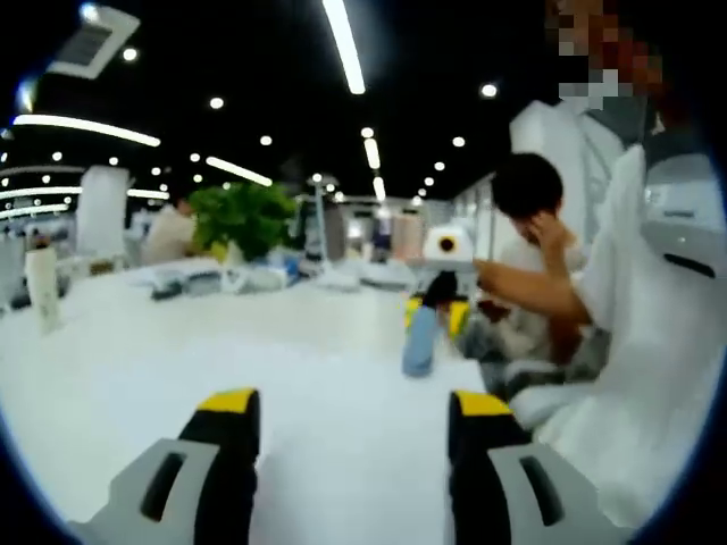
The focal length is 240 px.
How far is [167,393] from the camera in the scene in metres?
0.14

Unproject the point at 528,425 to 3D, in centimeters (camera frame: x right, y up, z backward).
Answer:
(26.1, -22.3, -26.2)

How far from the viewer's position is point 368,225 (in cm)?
656.3

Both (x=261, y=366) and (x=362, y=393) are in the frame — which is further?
(x=261, y=366)

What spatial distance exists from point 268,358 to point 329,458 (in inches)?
5.62

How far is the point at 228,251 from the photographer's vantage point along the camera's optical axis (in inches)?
20.63

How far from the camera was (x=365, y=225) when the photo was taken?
21.572 feet

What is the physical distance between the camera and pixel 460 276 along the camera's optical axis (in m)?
0.34

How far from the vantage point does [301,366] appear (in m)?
0.23

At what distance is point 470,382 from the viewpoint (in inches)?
7.97

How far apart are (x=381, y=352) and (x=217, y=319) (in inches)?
9.88

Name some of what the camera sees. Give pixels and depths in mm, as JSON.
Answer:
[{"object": "white tabletop", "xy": [172, 363], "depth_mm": 184}]

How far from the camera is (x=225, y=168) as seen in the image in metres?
4.82

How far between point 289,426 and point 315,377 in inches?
2.71

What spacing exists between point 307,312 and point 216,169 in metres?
5.91

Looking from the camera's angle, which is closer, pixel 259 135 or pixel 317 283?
pixel 317 283

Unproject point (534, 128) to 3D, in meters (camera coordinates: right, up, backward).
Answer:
(1.845, 1.640, -1.689)

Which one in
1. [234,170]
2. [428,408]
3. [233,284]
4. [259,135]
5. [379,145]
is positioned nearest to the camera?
[428,408]
